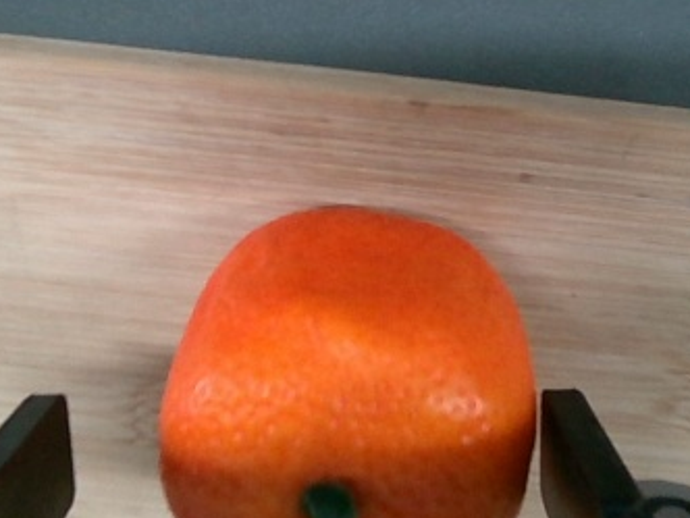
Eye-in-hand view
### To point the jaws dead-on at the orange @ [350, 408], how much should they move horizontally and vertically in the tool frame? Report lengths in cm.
About 0.9 cm to the right and 2.4 cm up.

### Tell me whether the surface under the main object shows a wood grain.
Yes, it does.

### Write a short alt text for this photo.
A shiny orange fruit with a green stem spot sits on a light wooden surface between two dark gripper fingers.

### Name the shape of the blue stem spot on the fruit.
The stem spot is green, not blue, and looks roundish.

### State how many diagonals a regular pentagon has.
A regular pentagon has five diagonals.

